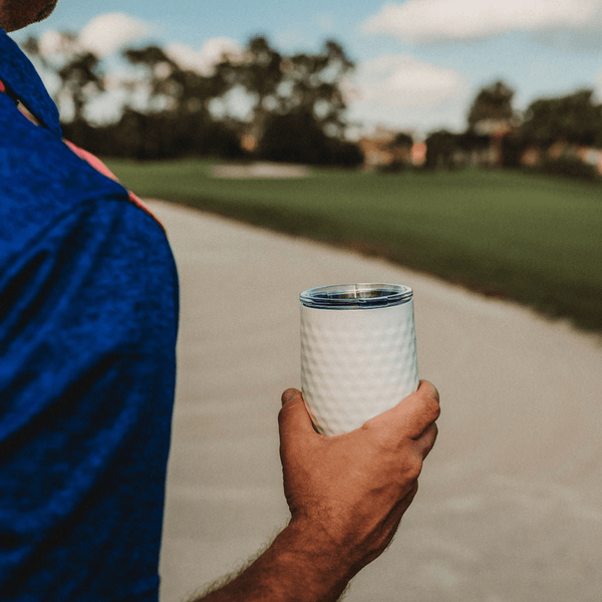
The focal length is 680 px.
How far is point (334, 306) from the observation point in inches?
41.6

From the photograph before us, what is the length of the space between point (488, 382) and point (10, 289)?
5.21 metres

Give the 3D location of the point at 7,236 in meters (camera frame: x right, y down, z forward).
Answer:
(-0.28, -0.06, 0.64)

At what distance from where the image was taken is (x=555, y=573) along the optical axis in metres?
3.02

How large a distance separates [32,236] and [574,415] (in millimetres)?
4756

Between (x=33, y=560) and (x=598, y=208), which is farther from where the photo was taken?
(x=598, y=208)

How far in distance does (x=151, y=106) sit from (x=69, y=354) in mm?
60331

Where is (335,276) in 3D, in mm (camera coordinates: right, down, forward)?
(489, -348, 9578)

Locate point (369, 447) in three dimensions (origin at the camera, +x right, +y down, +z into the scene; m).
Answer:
(0.10, 0.22, 1.01)

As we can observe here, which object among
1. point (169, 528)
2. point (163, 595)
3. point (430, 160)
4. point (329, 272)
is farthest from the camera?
point (430, 160)

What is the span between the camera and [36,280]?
649 millimetres

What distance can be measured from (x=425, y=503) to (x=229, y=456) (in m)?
1.24

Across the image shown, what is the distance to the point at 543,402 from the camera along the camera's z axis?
505 cm

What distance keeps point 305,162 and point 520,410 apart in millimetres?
47232

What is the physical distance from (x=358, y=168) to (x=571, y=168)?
52.2 feet

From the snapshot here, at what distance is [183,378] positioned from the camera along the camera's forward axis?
18.0ft

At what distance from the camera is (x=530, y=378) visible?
560cm

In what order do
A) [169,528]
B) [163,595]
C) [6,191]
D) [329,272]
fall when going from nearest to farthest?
[6,191], [163,595], [169,528], [329,272]

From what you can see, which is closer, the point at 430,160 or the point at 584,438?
the point at 584,438

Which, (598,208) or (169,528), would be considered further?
(598,208)

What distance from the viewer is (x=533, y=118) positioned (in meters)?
53.6

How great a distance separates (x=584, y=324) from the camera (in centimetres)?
722

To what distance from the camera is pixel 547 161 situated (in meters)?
45.9
